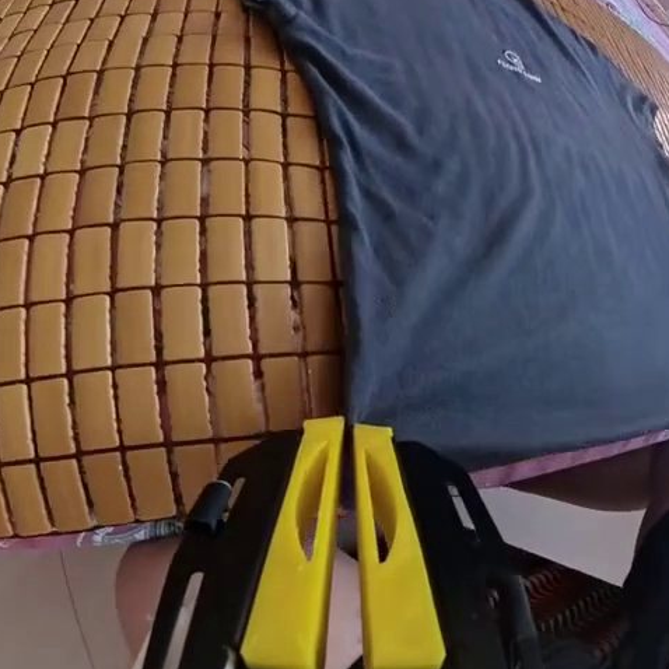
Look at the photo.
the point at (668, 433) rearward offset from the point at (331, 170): 14cm
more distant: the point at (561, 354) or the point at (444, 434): the point at (561, 354)
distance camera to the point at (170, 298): 24cm
